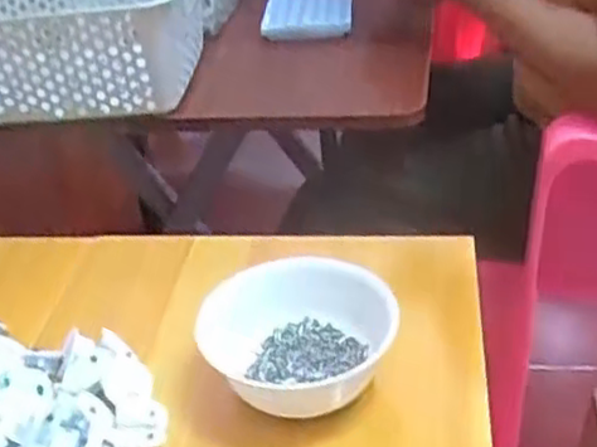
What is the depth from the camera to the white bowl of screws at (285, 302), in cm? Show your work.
Opposite edges: (193, 332), (398, 332)
Physical span across the view ≈ 12.3 cm
Apparent span = 398 − 193 = 205 px
Focal length ≈ 860 px
Depth = focal length × physical span / apparent span = 860 × 12.3 / 205 = 51.6 cm
